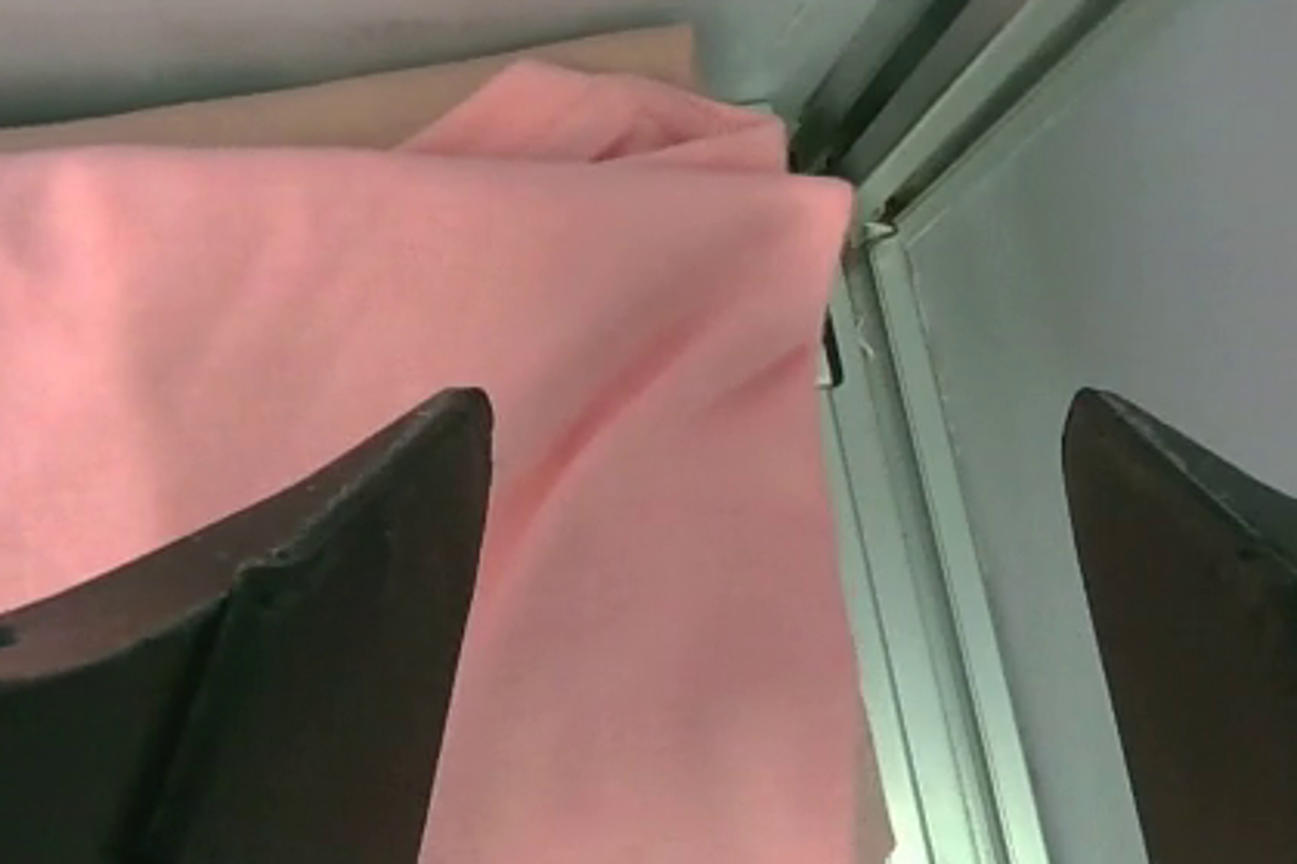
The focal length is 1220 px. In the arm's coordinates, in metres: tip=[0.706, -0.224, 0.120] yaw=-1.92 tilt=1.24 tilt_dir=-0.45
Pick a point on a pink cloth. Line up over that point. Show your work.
Pink cloth: pixel (66, 357)
Spot straight below the gripper: (682, 505)
Gap right in the image ≈ -0.096 m
Gap up in the image ≈ 0.016 m
Image right, in the arm's axes = (cos(yaw), sin(yaw)) = (cos(-1.92), sin(-1.92)) = (-0.342, -0.940)
Image up, in the arm's axes = (-sin(yaw), cos(yaw)) = (0.940, -0.342)
Move = gap right × image right + gap up × image up = -0.096 × (-0.342, -0.940) + 0.016 × (0.940, -0.342) = (0.048, 0.085) m
Target = tip + move = (0.706, -0.224) + (0.048, 0.085) = (0.754, -0.139) m
Length of the move = √(0.048² + 0.085²) = 0.098 m
Lined up before moving (within 0.02 m)? 0.098 ≥ 0.02, so no
